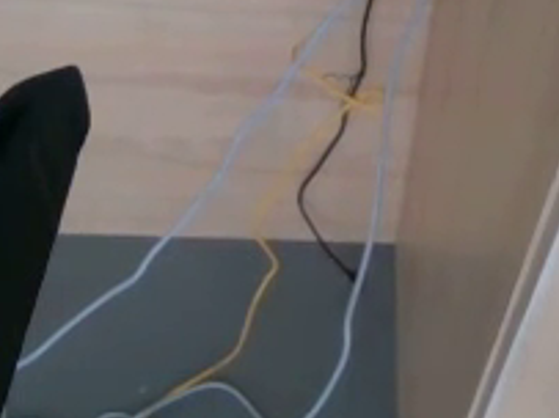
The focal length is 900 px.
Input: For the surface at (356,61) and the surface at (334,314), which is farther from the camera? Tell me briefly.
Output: The more distant is the surface at (334,314).
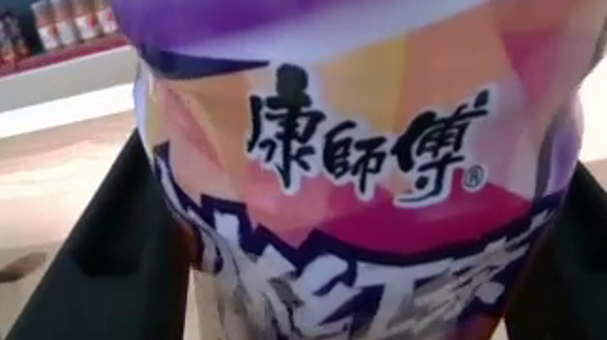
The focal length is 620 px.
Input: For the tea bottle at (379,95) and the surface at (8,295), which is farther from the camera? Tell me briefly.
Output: The more distant is the surface at (8,295).
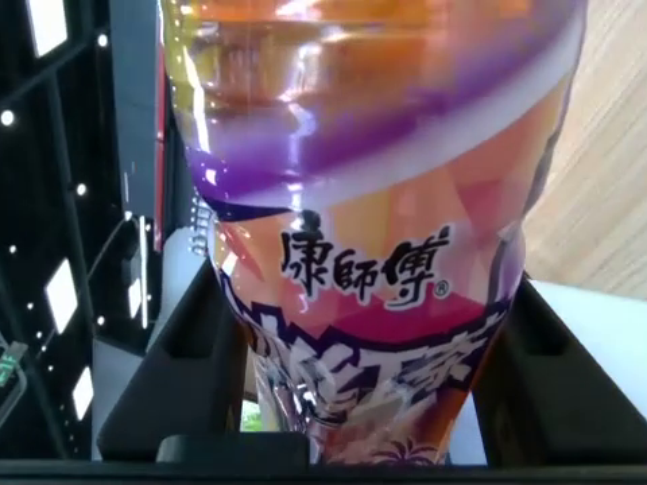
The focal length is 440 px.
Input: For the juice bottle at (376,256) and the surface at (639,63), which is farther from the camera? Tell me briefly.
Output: The more distant is the surface at (639,63).
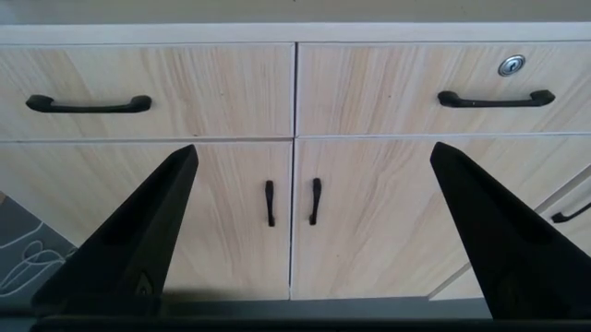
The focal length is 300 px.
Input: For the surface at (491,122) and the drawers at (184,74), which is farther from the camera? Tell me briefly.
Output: The more distant is the surface at (491,122).
